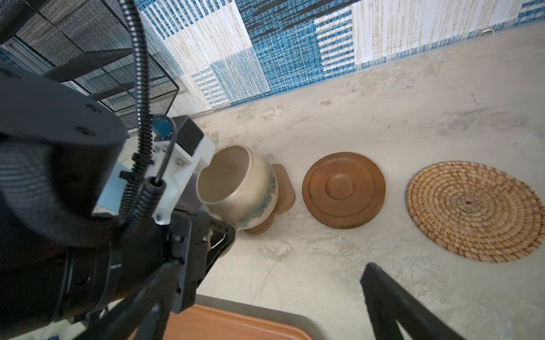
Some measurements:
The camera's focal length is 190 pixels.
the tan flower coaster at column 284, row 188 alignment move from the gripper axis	right by 28 mm and down by 79 mm
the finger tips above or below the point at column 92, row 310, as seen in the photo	above
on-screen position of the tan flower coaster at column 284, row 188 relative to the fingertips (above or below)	above
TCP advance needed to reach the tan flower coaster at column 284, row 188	198 mm
